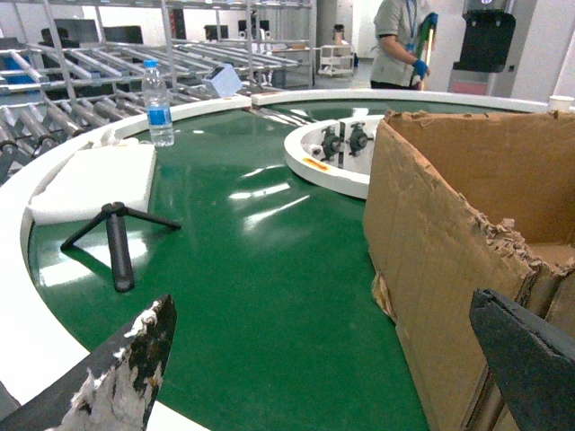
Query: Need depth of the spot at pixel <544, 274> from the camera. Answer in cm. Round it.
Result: It's roughly 17 centimetres from the lens.
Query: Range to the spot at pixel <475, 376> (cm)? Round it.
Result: It's about 22 centimetres away.
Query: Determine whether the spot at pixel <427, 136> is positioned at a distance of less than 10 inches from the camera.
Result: Nope.
